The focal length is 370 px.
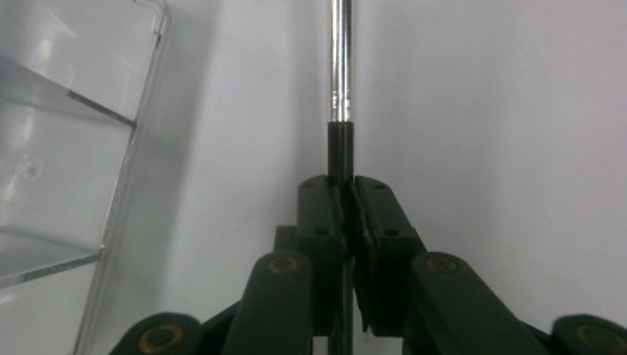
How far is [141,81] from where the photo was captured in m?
0.114

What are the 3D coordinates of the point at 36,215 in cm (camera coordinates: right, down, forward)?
(-8.5, 1.2, 10.9)

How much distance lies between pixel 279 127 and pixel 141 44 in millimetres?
51

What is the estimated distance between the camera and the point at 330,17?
0.116 m

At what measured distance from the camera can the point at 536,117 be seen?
12.4cm

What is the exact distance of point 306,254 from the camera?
7.3cm

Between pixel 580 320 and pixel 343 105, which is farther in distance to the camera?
pixel 343 105

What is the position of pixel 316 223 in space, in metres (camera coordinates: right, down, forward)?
(0.001, 0.010, 0.077)

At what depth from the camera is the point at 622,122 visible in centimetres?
12.6

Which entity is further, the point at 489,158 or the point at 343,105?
the point at 489,158

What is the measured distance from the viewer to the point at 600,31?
12.8 centimetres

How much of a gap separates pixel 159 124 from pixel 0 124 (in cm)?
4.8

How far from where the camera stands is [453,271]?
6.7 cm

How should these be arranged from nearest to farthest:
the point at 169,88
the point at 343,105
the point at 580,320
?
the point at 580,320
the point at 343,105
the point at 169,88

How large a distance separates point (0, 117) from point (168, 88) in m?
0.051

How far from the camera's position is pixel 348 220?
9.0cm

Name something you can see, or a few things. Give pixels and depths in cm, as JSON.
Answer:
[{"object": "pen", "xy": [340, 68], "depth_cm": 10.0}, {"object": "organiser", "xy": [22, 174], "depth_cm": 11.0}]

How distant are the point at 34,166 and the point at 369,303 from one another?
0.107 metres
